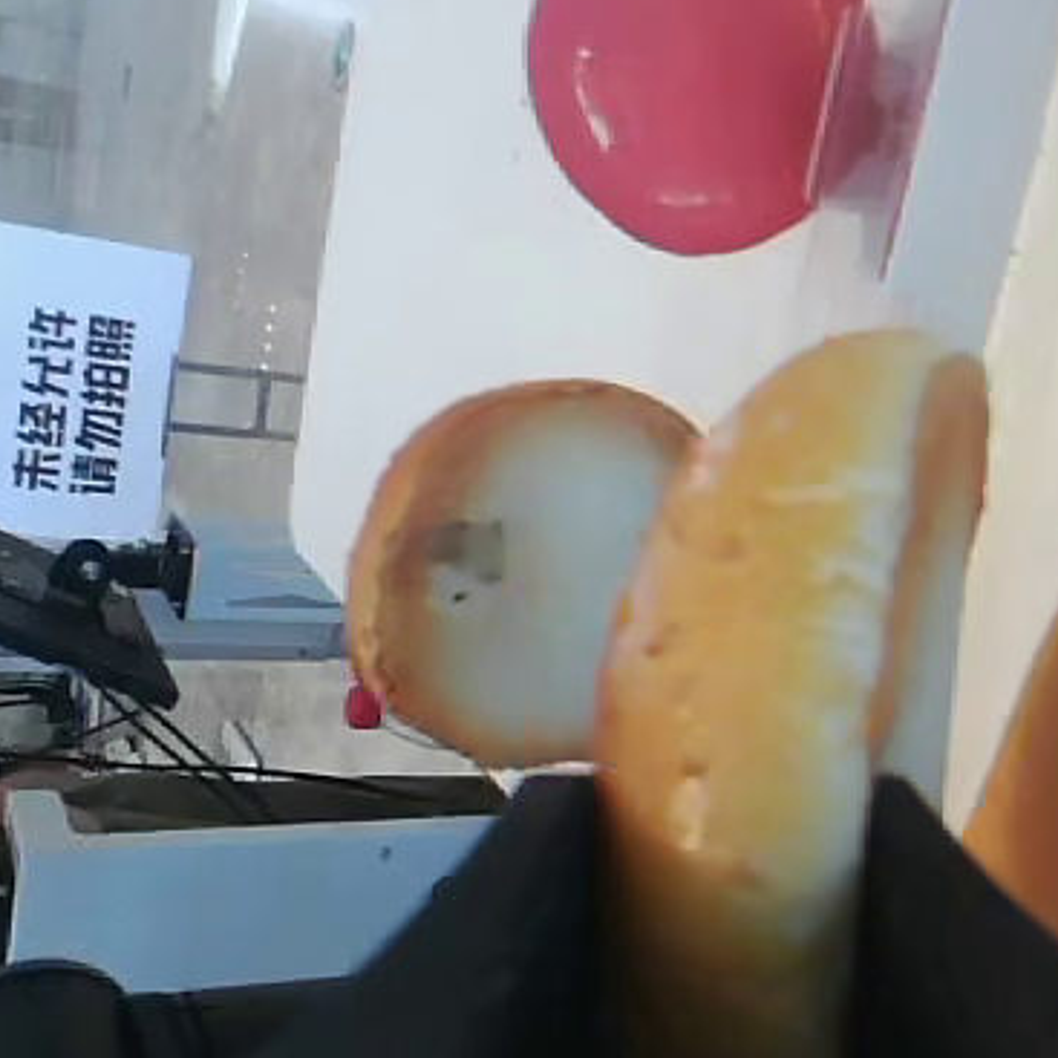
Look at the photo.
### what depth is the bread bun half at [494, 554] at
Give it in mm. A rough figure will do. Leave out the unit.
314

